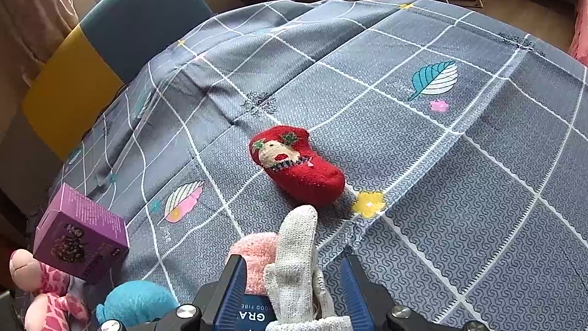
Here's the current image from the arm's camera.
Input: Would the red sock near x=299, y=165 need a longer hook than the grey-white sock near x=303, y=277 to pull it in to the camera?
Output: Yes.
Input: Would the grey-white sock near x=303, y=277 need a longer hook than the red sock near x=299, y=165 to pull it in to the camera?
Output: No.
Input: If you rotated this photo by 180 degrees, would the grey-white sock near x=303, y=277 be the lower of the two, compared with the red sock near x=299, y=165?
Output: No.
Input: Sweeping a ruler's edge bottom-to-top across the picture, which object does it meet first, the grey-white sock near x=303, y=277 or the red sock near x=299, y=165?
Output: The grey-white sock.
